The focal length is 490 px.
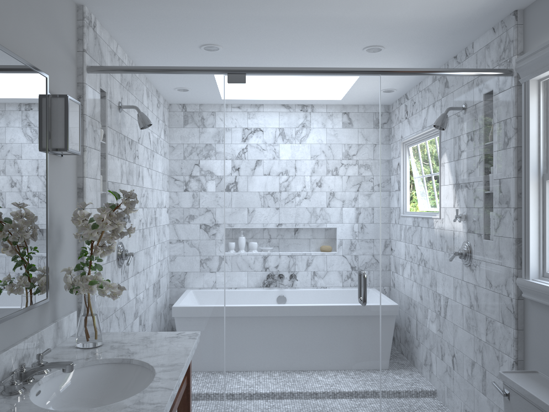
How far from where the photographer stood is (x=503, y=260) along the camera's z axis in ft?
16.9

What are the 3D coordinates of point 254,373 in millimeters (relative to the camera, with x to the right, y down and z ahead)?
(-222, 1840, 5385)

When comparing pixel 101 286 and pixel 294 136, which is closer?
pixel 101 286

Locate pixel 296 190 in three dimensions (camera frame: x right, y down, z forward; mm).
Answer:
(321, -226, 7040)

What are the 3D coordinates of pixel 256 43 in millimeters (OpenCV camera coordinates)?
(-115, -1036, 3124)

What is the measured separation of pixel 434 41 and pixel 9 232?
264 cm

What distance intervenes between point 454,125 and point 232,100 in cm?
329

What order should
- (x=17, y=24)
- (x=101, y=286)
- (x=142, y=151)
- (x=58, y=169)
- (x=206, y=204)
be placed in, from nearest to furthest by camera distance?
(x=17, y=24) < (x=101, y=286) < (x=58, y=169) < (x=142, y=151) < (x=206, y=204)

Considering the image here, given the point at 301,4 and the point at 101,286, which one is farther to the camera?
the point at 301,4

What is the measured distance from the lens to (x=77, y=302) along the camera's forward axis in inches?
98.8

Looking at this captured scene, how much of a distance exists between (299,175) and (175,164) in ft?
6.14

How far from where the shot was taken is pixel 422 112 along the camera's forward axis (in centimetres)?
699

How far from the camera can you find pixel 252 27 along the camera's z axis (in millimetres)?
2854

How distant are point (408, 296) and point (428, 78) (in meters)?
3.20

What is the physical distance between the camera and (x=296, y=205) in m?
6.93

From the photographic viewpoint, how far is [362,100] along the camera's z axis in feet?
25.0

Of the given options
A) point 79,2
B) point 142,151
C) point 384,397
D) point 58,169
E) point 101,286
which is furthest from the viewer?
point 142,151

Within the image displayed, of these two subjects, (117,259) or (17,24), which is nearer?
(17,24)

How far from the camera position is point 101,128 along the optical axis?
6.04m

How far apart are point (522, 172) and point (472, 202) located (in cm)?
330

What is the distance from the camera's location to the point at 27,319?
6.45 ft

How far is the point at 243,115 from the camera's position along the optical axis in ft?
25.1

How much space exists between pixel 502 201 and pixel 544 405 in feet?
12.9
